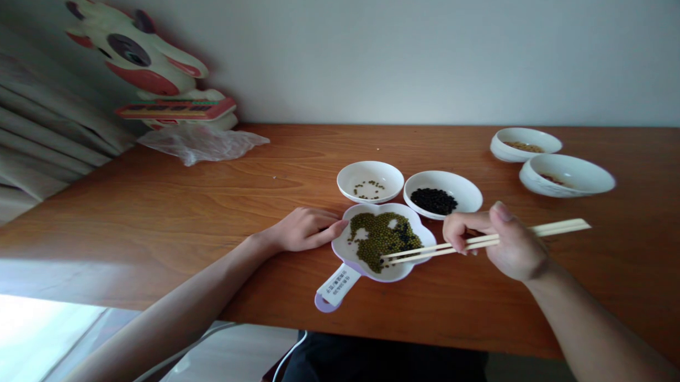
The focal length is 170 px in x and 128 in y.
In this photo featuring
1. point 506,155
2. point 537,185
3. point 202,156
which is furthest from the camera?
point 202,156

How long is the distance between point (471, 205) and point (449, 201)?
0.150ft

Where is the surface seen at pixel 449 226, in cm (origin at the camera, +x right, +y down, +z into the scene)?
(11.3, 4.9, 16.8)

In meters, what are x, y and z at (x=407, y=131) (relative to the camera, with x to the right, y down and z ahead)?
(0.195, -0.229, 0.477)

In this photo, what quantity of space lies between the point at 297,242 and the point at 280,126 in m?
0.524

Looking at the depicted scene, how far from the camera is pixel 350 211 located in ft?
0.914

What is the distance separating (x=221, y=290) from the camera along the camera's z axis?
22.4 centimetres

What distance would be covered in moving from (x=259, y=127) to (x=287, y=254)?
548 millimetres

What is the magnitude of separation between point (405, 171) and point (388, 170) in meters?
0.087

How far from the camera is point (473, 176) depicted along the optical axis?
34.6 cm

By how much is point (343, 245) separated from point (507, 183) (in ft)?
1.210

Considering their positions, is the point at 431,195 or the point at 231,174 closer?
the point at 431,195

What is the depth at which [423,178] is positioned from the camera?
0.299 metres

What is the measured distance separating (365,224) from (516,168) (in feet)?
1.275

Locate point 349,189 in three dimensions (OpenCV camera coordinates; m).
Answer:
(0.019, -0.005, 0.334)

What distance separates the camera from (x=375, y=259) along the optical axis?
251mm

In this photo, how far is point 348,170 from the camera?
32.2 cm

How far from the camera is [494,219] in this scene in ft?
0.430

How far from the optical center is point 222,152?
46.2 centimetres

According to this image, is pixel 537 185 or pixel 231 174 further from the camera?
pixel 231 174

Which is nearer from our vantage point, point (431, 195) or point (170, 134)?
point (431, 195)

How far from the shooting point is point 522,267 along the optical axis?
5.18 inches

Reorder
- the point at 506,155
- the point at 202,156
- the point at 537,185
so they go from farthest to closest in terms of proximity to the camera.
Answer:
the point at 202,156 → the point at 506,155 → the point at 537,185
